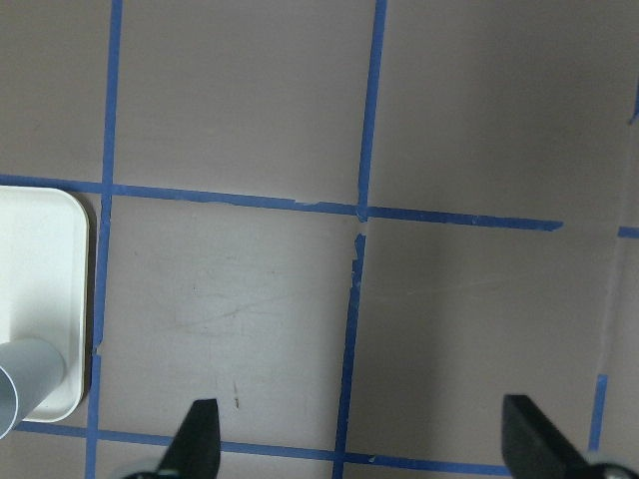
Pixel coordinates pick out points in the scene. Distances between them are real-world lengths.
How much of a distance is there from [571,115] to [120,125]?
16.42 inches

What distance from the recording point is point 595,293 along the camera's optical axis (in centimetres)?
43.5

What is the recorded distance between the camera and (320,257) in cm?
43.7

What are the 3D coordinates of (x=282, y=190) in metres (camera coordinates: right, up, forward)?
(-0.038, 0.048, 0.433)

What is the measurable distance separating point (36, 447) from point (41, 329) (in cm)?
12.0

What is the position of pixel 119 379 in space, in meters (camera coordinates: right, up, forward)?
(-0.197, -0.134, 0.449)

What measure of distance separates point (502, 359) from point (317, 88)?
1.016 ft

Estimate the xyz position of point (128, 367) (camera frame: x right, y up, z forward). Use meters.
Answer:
(-0.188, -0.122, 0.448)

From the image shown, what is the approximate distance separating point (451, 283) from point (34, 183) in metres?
0.405

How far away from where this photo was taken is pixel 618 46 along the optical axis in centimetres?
41.9

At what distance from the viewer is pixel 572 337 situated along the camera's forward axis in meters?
0.438

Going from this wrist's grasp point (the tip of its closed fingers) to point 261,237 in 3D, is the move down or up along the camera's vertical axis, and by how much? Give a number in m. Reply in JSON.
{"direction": "up", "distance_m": 0.062}

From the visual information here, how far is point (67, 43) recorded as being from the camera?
0.426 meters

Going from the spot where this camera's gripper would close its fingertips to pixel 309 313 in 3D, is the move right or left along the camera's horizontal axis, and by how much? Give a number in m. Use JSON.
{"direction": "left", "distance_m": 0.025}

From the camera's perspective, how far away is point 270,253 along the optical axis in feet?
1.435

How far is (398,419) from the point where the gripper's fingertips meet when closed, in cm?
31.5

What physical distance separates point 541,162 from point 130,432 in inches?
18.50

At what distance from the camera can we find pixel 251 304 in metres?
0.441

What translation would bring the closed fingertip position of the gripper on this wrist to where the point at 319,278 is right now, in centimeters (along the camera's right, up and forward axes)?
(-1.5, 2.2, 27.8)

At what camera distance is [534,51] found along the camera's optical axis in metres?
0.421

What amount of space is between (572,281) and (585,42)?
0.722 feet

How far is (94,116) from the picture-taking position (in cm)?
43.1
